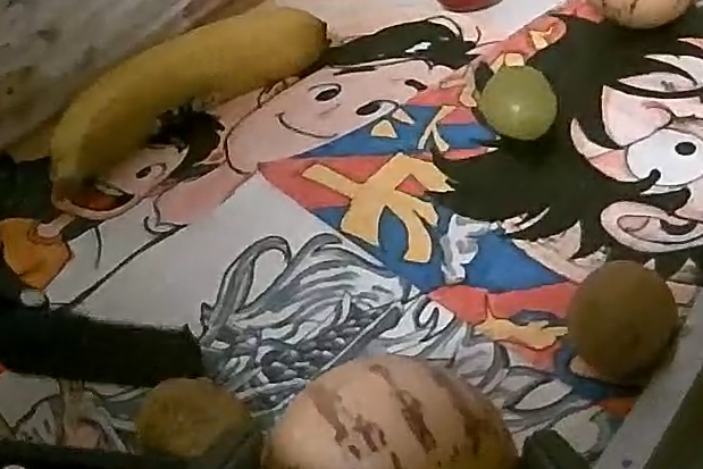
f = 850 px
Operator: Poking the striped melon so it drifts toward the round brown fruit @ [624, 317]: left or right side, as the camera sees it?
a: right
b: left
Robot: b
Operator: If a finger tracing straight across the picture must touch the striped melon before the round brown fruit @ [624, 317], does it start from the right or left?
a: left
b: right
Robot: a
